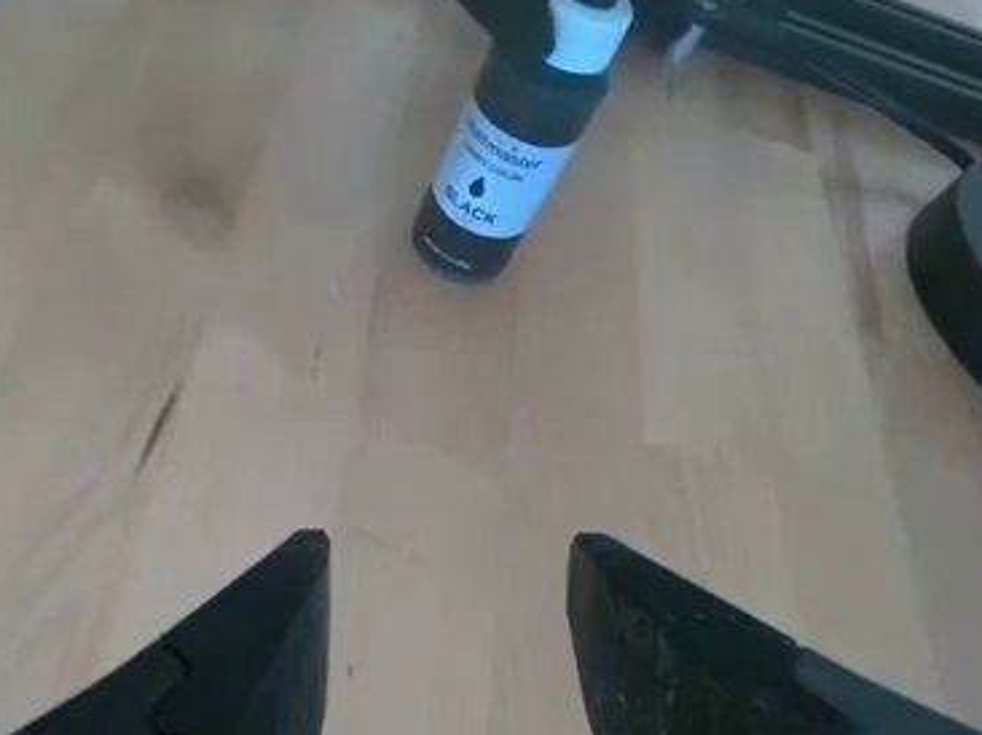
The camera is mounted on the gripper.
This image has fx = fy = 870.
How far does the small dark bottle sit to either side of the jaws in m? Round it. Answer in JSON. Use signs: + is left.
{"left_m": -0.03}

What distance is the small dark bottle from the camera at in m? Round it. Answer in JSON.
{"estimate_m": 0.23}

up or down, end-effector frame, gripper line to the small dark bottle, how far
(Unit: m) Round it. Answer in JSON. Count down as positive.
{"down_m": -0.06}

